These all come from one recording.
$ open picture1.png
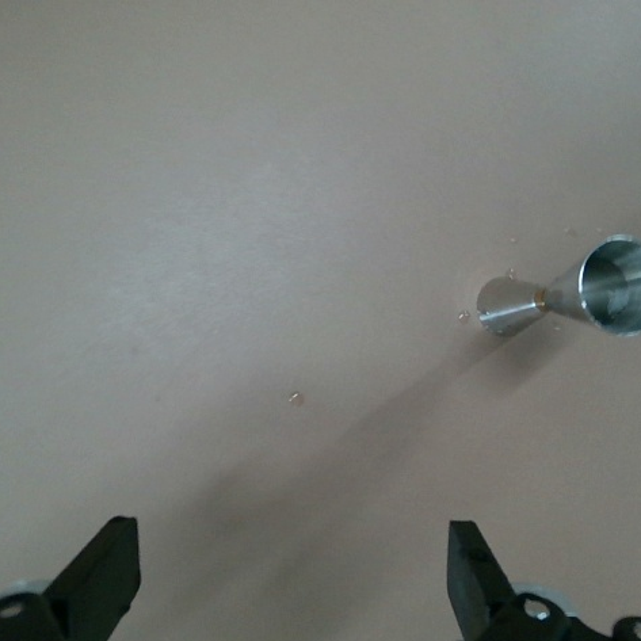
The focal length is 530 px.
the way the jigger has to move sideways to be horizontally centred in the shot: left.
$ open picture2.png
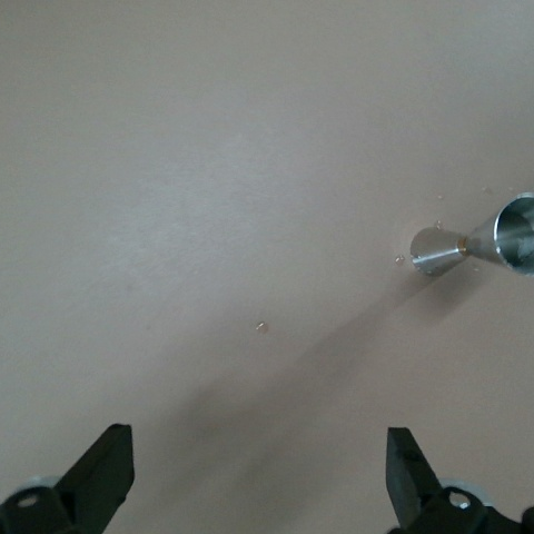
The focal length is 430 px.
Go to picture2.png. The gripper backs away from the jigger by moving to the left.
